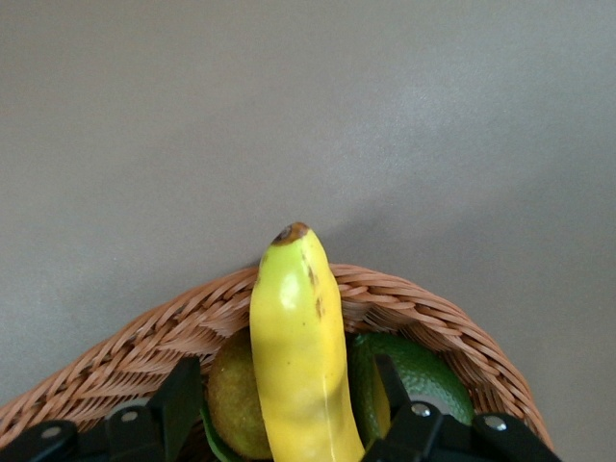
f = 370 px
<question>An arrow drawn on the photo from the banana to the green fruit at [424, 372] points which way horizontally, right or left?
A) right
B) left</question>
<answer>A</answer>
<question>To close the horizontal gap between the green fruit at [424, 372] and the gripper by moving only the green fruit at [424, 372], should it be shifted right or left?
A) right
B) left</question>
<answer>B</answer>
